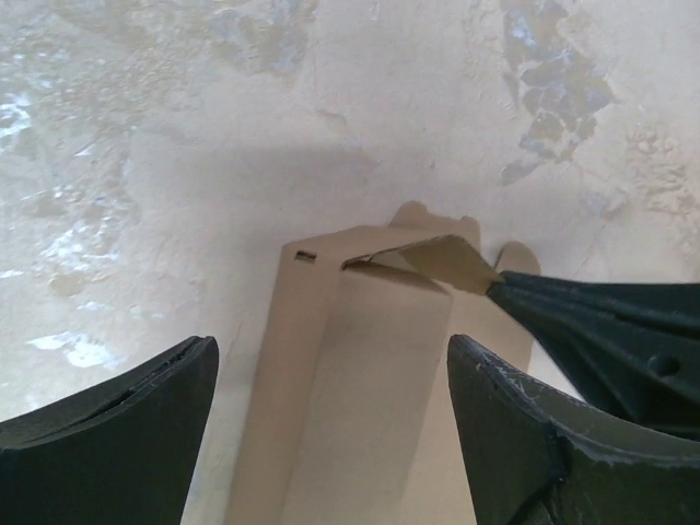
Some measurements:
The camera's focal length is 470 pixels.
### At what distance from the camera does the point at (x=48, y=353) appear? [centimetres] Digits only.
22.5

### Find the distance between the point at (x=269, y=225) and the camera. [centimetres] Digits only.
25.7

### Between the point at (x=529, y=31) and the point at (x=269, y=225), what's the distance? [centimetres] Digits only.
21.2

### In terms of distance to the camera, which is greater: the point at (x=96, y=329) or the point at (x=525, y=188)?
point at (x=525, y=188)

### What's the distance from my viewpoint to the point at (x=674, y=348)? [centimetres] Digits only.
15.5

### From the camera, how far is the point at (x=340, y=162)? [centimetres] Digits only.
26.7

